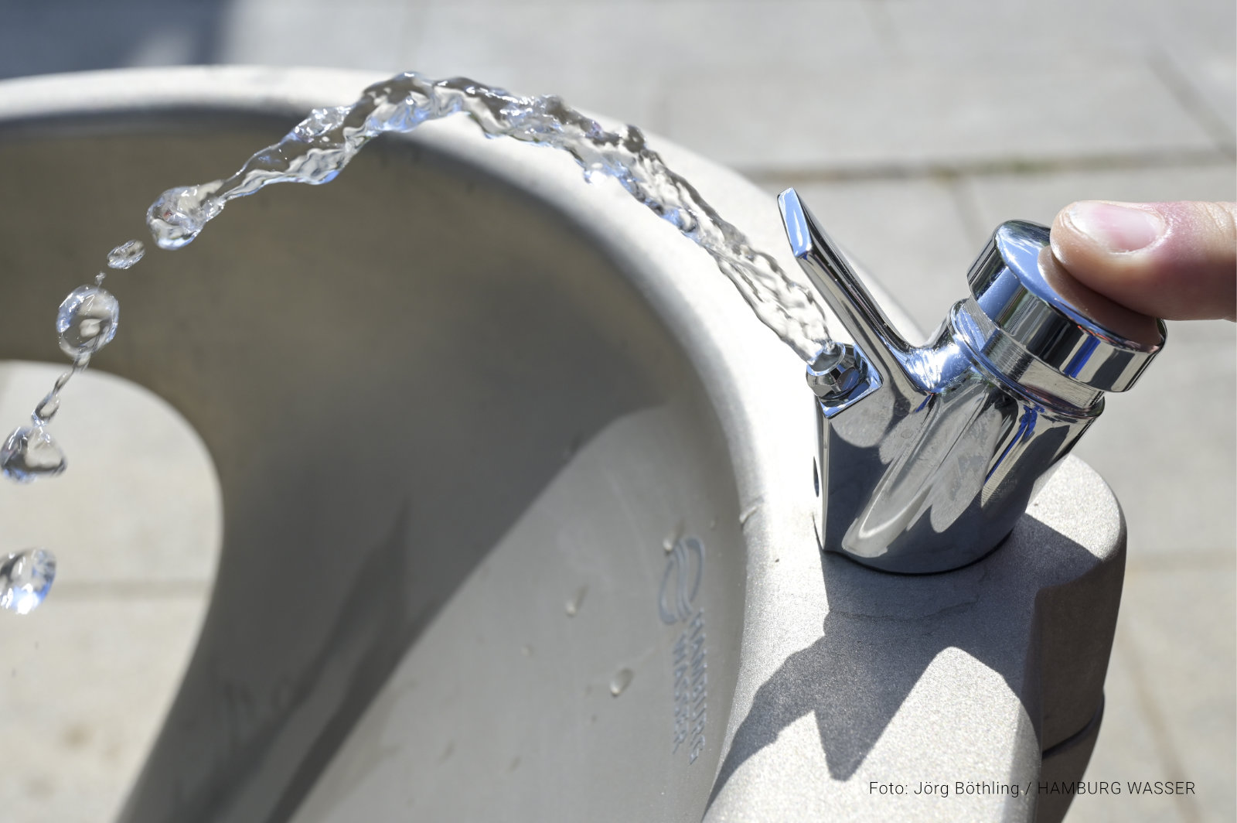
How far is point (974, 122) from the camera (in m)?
1.738
